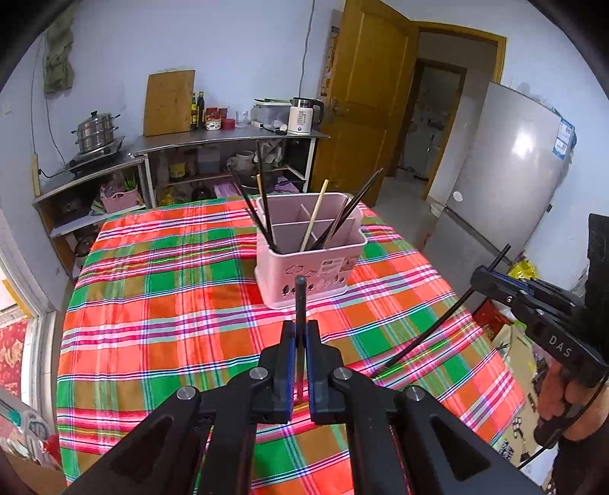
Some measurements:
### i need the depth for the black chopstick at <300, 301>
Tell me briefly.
Along the camera's viewing axis, the black chopstick at <300, 301> is 11.1 cm out.

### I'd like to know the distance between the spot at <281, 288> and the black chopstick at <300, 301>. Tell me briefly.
From the spot at <281, 288> to the black chopstick at <300, 301> it is 22.0 cm.

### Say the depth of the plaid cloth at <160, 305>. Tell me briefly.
From the lens, the plaid cloth at <160, 305> is about 31.2 cm away.

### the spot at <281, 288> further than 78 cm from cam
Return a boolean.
False

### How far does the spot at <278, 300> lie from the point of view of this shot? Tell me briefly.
The z-distance from the camera to the spot at <278, 300> is 35.0 cm.

